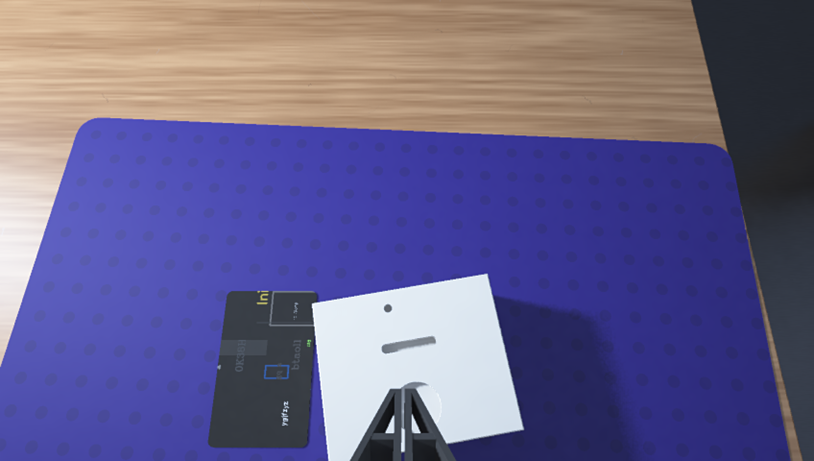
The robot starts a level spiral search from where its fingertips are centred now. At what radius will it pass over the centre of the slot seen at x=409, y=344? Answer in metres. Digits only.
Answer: 0.026
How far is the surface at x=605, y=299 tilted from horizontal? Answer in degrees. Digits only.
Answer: 0
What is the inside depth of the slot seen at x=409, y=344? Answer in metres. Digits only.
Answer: 0.005
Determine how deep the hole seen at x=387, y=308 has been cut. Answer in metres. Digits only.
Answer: 0.004
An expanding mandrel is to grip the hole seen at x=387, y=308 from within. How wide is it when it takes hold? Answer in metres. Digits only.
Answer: 0.004
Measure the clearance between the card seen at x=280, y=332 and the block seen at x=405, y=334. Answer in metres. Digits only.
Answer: 0.006
